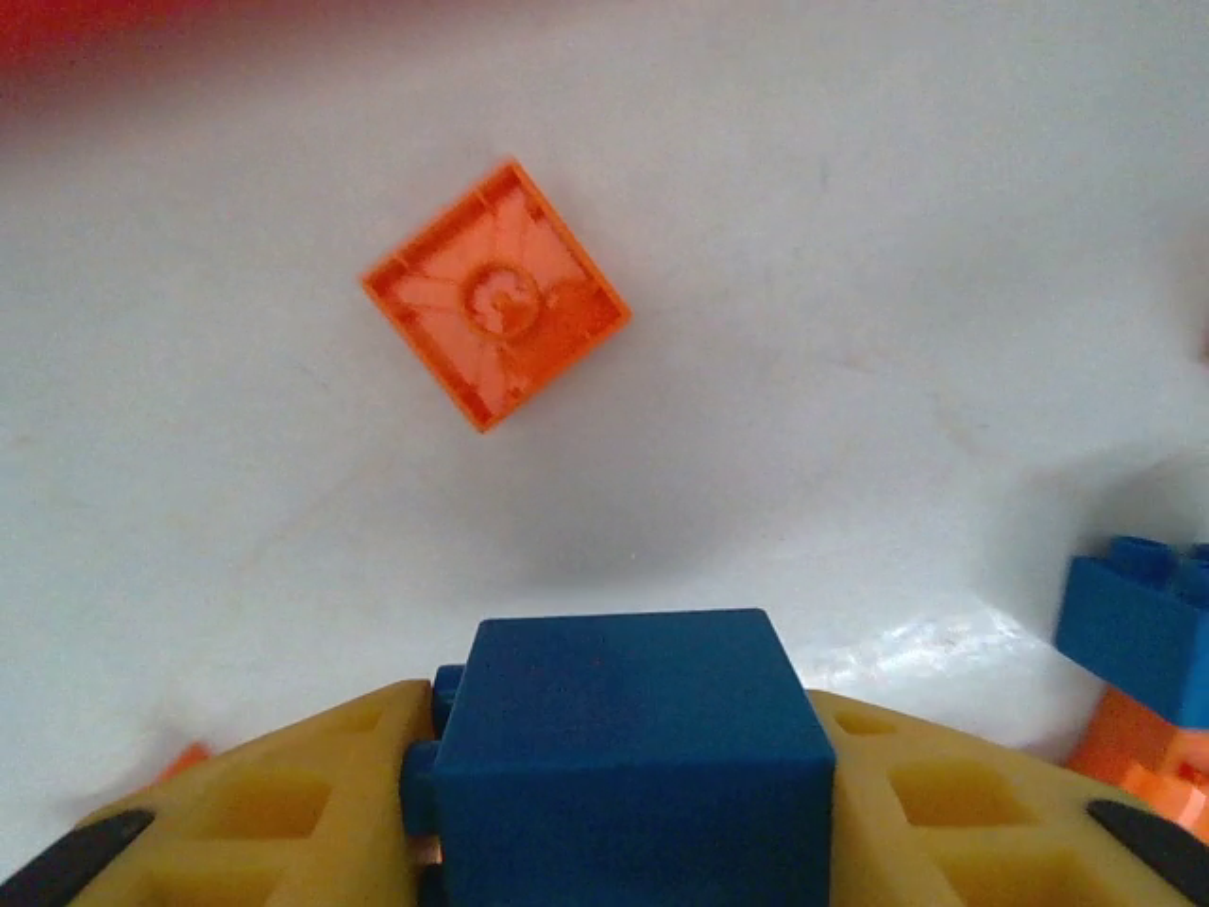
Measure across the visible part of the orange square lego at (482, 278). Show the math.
Actual size ≈ 3.1 cm
Opposite edges: (437, 220), (556, 374)
Size in pixels = sqrt((556 - 437)^2 + (374 - 220)^2) = 195 px
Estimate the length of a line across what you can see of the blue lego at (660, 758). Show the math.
Actual size ≈ 4.1 cm
Opposite edges: (407, 758), (834, 758)
Size in pixels = 834 - 407 = 427 px
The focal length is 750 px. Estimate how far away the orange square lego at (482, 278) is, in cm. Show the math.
Depth = focal length * actual size / size in pixels = 750 * 3.1 / 195 = 11.9 cm
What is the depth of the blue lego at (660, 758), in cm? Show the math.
Depth = focal length * actual size / size in pixels = 750 * 4.1 / 427 = 7.2 cm
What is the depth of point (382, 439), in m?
0.14
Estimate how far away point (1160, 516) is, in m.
0.14
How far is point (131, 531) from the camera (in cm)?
13.6
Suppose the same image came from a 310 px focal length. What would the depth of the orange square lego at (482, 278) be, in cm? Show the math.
Depth = focal length * actual size / size in pixels = 310 * 3.1 / 195 = 4.9 cm
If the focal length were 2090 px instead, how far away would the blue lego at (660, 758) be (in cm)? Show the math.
Depth = focal length * actual size / size in pixels = 2090 * 4.1 / 427 = 20.1 cm
